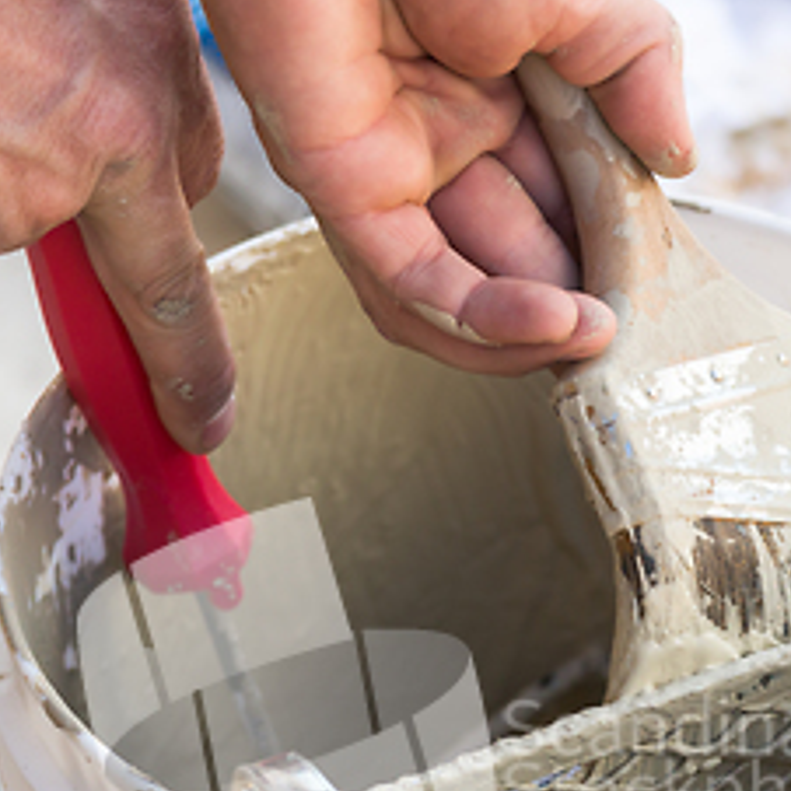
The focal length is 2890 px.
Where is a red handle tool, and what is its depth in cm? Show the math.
Position in the image: (138, 439)
Edges: (43, 236), (222, 607)
Size in pixels = sqrt((222 - 43)**2 + (607 - 236)**2) = 412 px
Actual size ~ 9.8 cm
Depth = focal length * actual size / size in pixels = 2890 * 9.8 / 412 = 68.7 cm
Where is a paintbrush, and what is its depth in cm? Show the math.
Position in the image: (701, 428)
Edges: (540, 57), (778, 638)
Size in pixels = sqrt((778 - 540)**2 + (638 - 57)**2) = 628 px
Actual size ~ 14.2 cm
Depth = focal length * actual size / size in pixels = 2890 * 14.2 / 628 = 65.3 cm
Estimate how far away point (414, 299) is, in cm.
65.0
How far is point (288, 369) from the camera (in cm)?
75.5
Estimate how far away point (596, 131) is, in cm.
66.7
